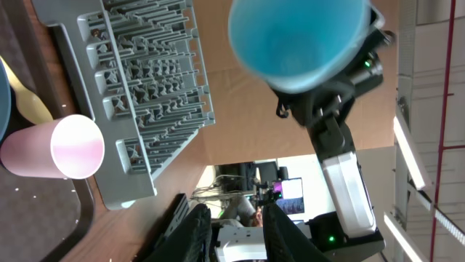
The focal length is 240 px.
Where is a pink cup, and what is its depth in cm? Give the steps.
Position in the image: (36, 148)
Edge pixels: (52, 121), (52, 177)
Size in the image = 177 - 121 = 56 px
True size ≈ 6.3 cm
Depth = focal length · true size / size in the image = 240 · 6.3 / 56 = 27.0 cm
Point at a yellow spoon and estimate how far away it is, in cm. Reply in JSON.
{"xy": [33, 109], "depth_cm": 30.3}
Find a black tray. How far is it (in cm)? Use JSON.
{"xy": [46, 204], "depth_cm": 31.3}
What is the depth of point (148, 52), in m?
0.595
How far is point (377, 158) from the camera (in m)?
3.702
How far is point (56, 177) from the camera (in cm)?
26.3
